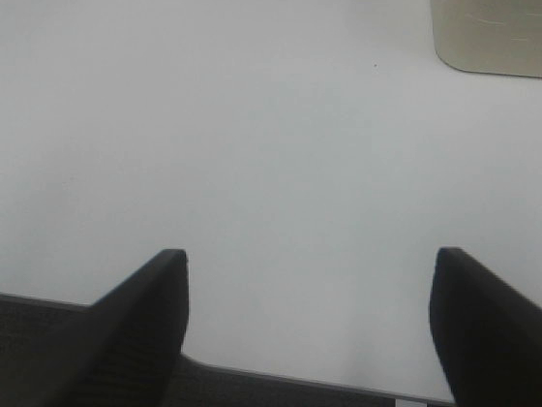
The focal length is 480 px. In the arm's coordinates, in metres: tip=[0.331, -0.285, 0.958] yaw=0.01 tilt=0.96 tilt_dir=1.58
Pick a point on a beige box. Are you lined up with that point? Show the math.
Beige box: at (523, 9)
Spot straight below the gripper: below the image
Error right in the image ≈ 0.178 m
Error up in the image ≈ 0.278 m
Image right, in the arm's axes = (cos(yaw), sin(yaw)) = (cos(0.01), sin(0.01)) = (1.000, 0.010)
Image up, in the arm's axes = (-sin(yaw), cos(yaw)) = (-0.010, 1.000)
Move = error right * image right + error up * image up = 0.178 * (1.000, 0.010) + 0.278 * (-0.010, 1.000) = (0.175, 0.280) m
Goal = tip + move = (0.331, -0.285) + (0.175, 0.280) = (0.506, -0.005) m
Length of the move = sqrt(0.175^2 + 0.280^2) = 0.330 m
Lined up (within 0.02 m)? 0.330 >= 0.02, so no
